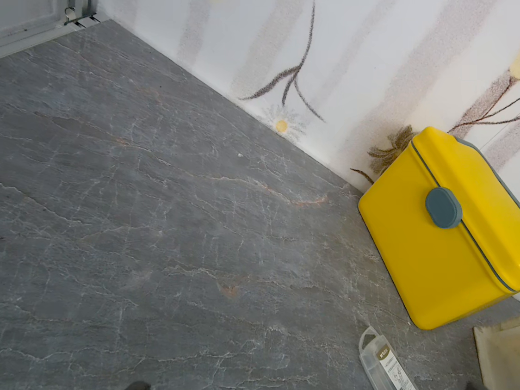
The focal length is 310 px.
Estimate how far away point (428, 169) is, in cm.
38.3
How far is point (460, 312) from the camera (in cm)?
35.9
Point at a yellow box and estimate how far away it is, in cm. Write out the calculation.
Location: (458, 263)
Opposite edges: (390, 165), (497, 301)
Size in the image = √((497 - 390)² + (301 - 165)²) = 173 px
Physical size ≈ 19.8 cm
Distance = focal length × physical size / size in the image = 310 × 19.8 / 173 = 35.5 cm
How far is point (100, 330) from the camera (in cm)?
21.4
